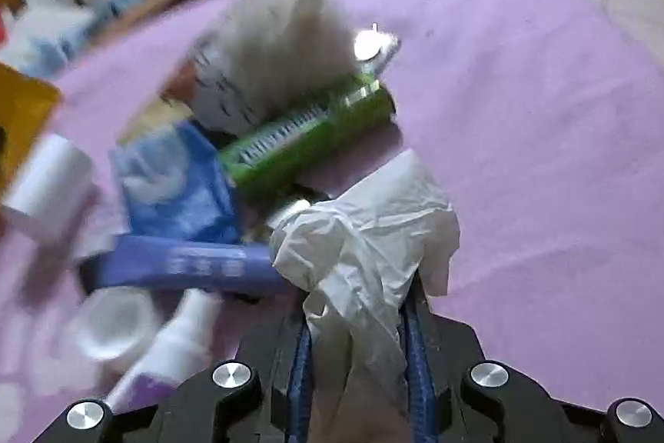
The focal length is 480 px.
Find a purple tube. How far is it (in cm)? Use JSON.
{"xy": [187, 263], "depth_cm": 15.8}
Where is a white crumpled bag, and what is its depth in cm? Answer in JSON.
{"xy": [369, 259], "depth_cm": 10.6}
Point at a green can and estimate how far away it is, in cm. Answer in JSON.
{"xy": [310, 131], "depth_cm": 19.9}
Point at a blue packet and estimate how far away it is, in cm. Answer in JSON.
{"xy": [173, 188], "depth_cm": 19.0}
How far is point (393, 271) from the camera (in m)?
0.106
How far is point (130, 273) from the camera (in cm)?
16.1
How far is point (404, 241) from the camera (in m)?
0.110
